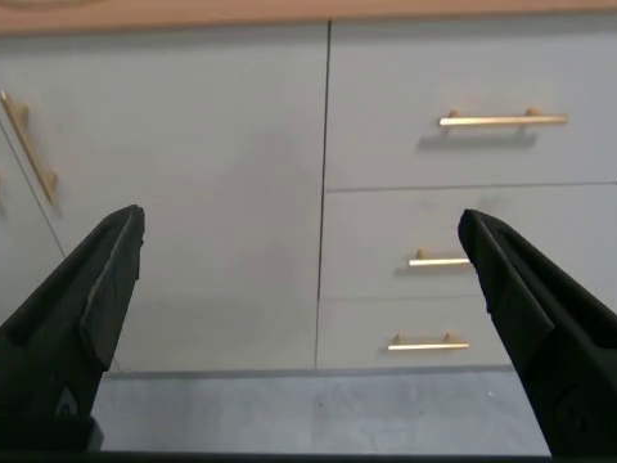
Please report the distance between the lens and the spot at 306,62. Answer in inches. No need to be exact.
Approx. 17 inches

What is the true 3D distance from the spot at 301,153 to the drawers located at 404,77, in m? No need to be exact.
Approx. 0.14 meters

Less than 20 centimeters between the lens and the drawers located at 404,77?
No

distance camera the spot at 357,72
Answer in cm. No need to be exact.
Approx. 43 centimeters

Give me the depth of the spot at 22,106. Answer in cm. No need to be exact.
Approx. 42 centimeters

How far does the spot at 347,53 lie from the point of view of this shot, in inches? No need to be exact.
Approx. 16 inches

